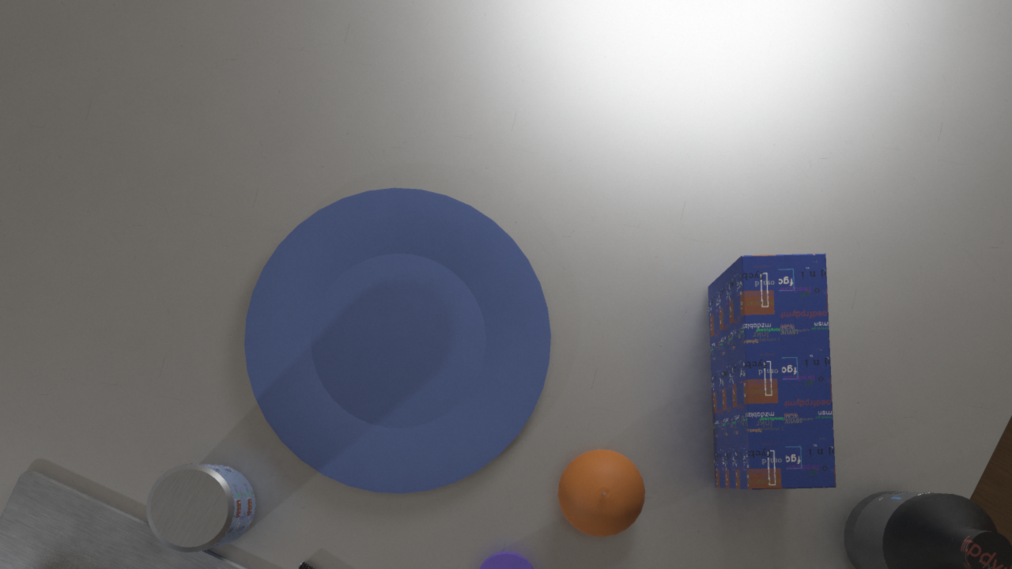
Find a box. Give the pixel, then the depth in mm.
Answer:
[772, 374], 1251 mm

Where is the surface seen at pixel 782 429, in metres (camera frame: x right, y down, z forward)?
(0.193, 0.101, 1.247)

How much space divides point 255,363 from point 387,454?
130 mm

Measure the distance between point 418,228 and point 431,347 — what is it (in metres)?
0.098

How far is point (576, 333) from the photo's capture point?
1.467m

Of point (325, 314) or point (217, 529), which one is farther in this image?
point (325, 314)

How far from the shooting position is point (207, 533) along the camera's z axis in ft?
4.361

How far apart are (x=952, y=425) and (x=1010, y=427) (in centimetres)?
87.1

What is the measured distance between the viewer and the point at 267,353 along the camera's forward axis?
1453 millimetres

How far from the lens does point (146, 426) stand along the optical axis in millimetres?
1459

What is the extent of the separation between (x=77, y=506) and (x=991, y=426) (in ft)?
2.449

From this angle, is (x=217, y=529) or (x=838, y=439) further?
(x=838, y=439)

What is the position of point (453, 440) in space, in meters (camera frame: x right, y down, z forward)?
(-0.043, 0.127, 1.448)

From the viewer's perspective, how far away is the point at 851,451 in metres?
1.457

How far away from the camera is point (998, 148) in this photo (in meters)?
1.484

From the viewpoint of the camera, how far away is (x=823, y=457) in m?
1.245

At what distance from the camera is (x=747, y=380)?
1.251 m
